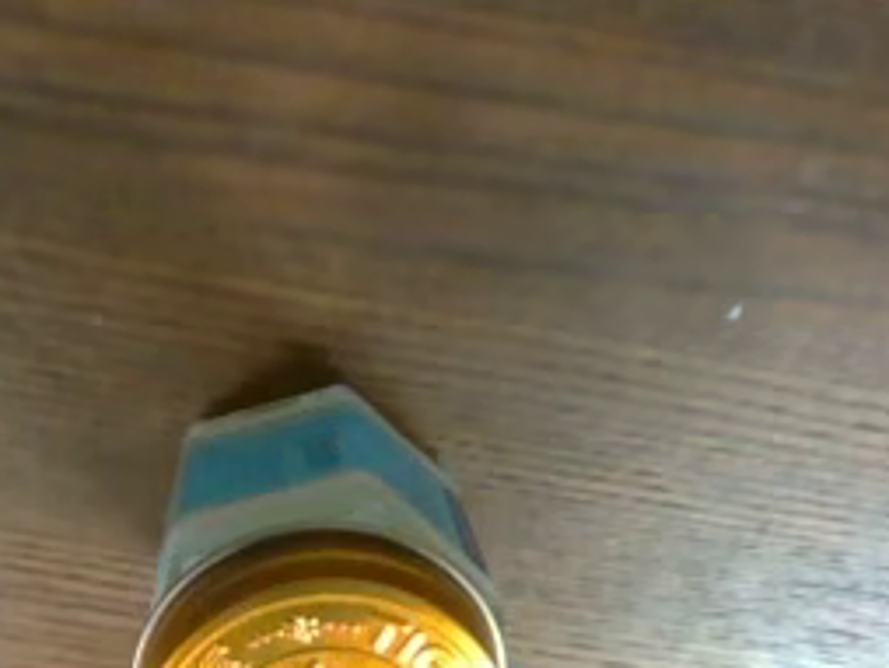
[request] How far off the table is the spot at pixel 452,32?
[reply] 0.0 centimetres.
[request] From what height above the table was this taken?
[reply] 14.9 centimetres.
